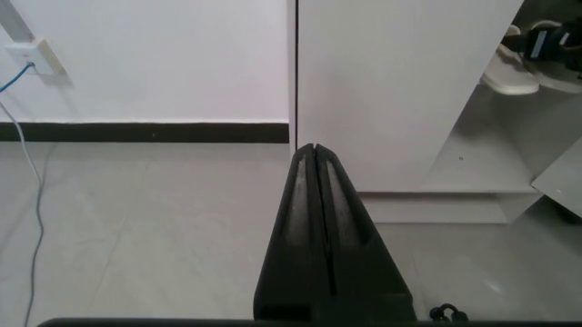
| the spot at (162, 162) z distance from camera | 68.9 cm |
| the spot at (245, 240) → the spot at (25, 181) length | 53.0 cm |
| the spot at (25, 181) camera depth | 66.3 cm |
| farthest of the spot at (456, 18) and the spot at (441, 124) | the spot at (441, 124) |
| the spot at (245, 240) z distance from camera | 57.6 cm |
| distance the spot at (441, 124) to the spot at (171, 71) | 49.7 cm |
